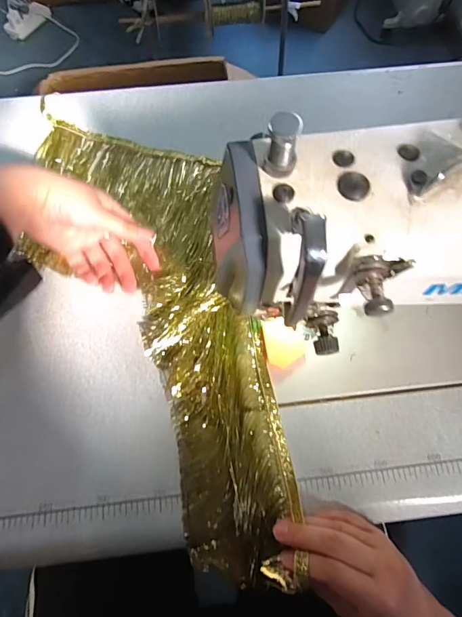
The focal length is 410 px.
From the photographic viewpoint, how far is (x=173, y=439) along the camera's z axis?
1.248 feet

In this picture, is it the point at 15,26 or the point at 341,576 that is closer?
the point at 341,576

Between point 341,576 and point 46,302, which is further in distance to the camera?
point 46,302

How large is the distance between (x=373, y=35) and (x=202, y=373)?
1.846 metres

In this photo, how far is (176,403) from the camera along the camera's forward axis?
390mm

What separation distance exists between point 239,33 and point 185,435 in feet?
5.161

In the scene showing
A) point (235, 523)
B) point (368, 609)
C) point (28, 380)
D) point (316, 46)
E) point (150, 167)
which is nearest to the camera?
point (368, 609)

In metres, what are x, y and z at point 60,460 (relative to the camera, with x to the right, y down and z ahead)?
(-0.158, 0.140, 0.376)

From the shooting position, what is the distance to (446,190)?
211 mm

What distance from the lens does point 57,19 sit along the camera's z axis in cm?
167.0

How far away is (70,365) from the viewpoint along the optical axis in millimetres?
404

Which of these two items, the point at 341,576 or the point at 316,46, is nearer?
the point at 341,576

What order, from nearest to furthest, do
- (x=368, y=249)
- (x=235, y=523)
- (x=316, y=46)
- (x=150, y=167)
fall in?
(x=368, y=249) < (x=235, y=523) < (x=150, y=167) < (x=316, y=46)

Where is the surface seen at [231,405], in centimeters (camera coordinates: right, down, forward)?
(0.0, 9.2, 38.6)

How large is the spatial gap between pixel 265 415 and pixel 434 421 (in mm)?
162

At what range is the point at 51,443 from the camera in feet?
1.254

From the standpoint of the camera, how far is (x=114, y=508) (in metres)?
0.361

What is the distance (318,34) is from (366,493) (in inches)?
70.24

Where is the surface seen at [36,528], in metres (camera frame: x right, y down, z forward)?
(-0.171, 0.193, 0.356)

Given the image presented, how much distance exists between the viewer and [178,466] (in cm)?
37.4

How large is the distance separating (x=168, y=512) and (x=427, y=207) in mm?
319

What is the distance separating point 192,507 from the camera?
361mm

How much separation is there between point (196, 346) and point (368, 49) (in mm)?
1687
